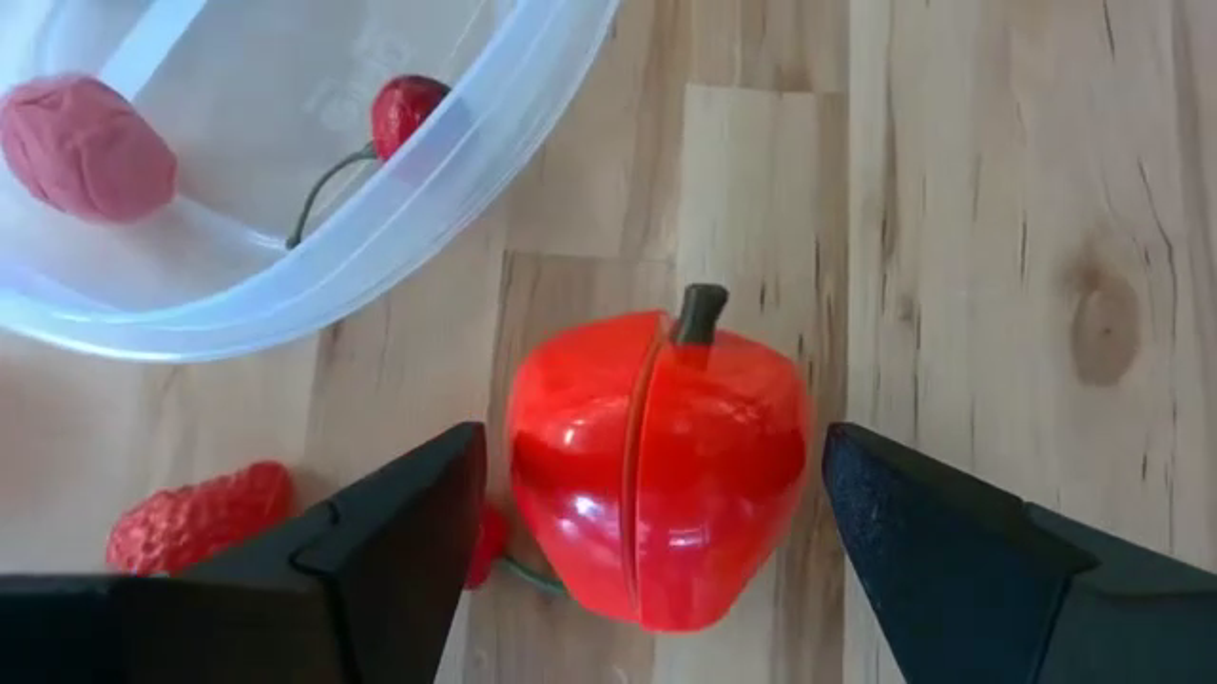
Which would survive longer if the image were gradually cropped from the left: the strawberry @ 200,517 or the red toy apple?
The red toy apple.
Pulling a string tight with the strawberry @ 200,517 as the anchor and the red toy apple as the far end, which way does it stretch in the image, left or right?
Right.
